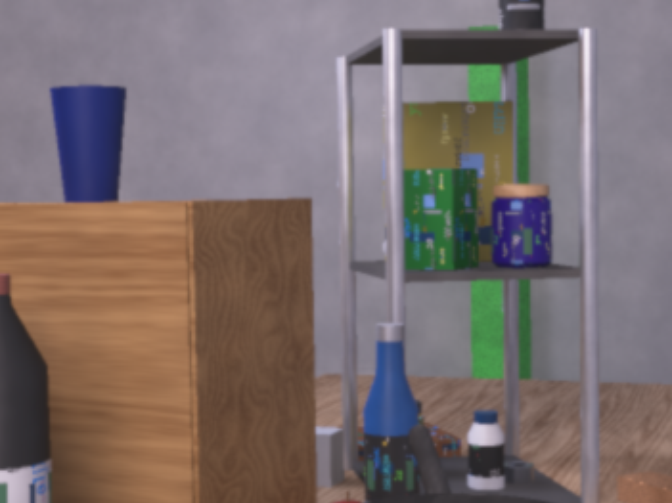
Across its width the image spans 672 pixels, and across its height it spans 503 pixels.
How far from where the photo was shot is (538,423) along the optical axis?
6.956 feet

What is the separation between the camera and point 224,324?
120.8 centimetres

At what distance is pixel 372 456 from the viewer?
1416mm

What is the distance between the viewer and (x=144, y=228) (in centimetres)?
118.3

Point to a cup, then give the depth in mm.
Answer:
[89,140], 1299 mm

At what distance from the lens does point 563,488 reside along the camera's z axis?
1612mm

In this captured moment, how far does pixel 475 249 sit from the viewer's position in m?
1.577

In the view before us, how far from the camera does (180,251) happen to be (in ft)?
3.823
